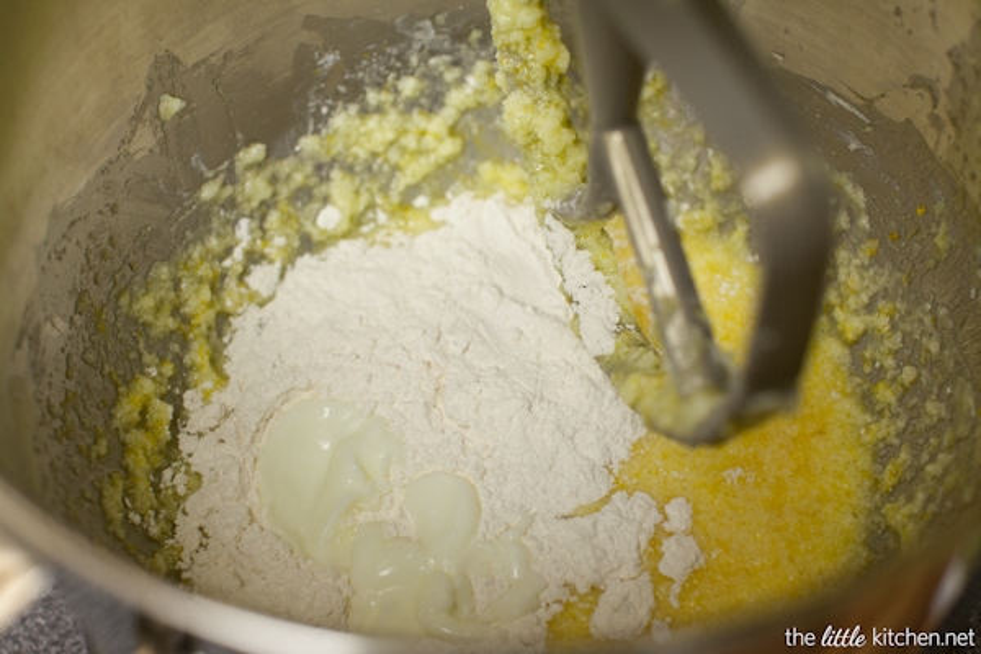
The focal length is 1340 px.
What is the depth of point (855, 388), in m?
0.336
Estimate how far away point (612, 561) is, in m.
0.309
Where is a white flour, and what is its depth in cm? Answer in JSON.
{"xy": [447, 407], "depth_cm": 32.7}
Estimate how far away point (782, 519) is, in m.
0.320
